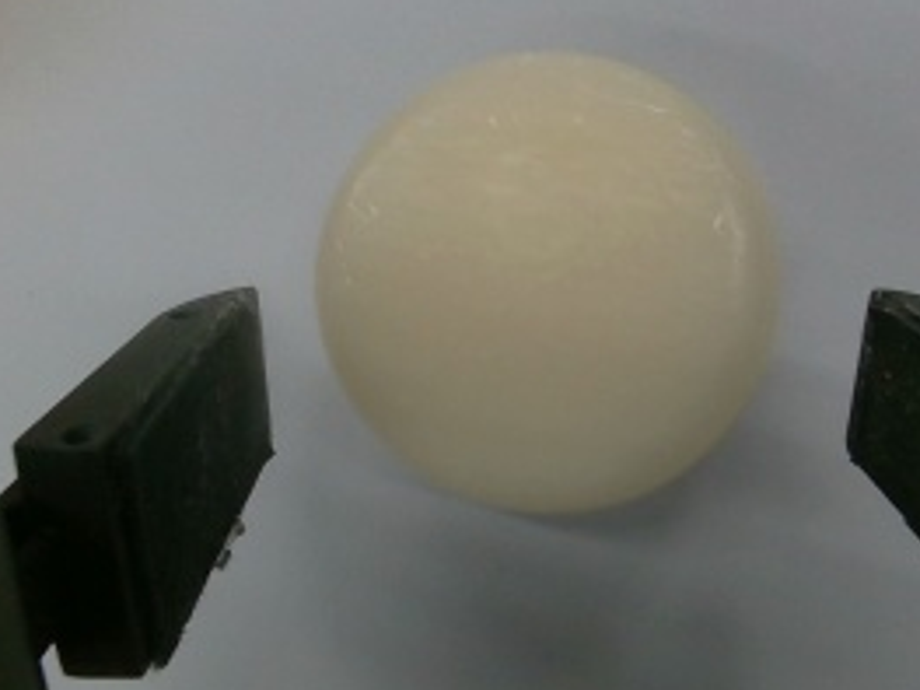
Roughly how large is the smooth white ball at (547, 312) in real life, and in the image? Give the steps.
True span ≈ 6.2 cm
Edges: (547, 54), (547, 509)
Span in the image = 509 - 54 = 455 px
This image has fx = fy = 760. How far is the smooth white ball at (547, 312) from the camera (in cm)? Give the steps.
Distance = focal length * true span / span in the image = 760 * 6.2 / 455 = 10.4 cm
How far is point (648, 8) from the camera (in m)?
0.135
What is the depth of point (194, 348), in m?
0.080
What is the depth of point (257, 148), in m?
0.144
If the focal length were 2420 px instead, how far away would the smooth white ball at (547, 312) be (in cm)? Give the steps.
Distance = focal length * true span / span in the image = 2420 * 6.2 / 455 = 33.0 cm
